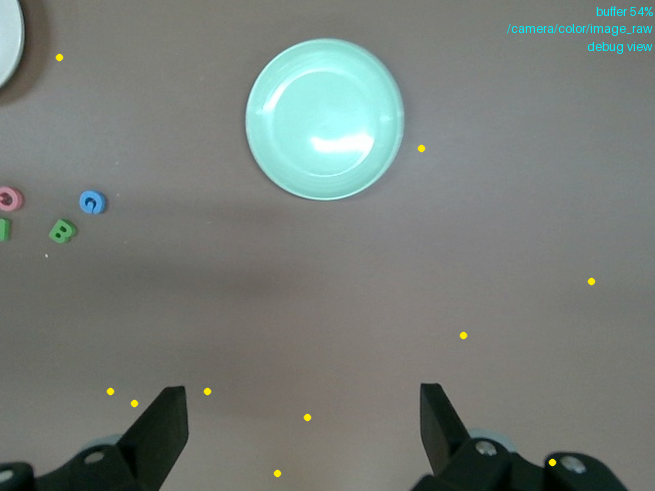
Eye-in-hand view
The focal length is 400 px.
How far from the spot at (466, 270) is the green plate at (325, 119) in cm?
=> 28.5 centimetres
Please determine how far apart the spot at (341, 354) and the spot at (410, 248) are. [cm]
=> 18.6 centimetres
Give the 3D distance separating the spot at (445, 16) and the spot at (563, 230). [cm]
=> 32.7 centimetres
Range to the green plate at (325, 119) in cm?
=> 51.9 centimetres
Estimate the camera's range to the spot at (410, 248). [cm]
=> 55.3 centimetres
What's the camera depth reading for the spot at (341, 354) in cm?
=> 58.3 centimetres
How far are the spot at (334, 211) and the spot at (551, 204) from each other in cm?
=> 29.9 centimetres
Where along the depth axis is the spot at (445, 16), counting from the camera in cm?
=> 50.0 centimetres
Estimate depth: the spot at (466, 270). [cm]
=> 55.9 centimetres
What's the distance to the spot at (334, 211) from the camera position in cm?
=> 54.5 centimetres
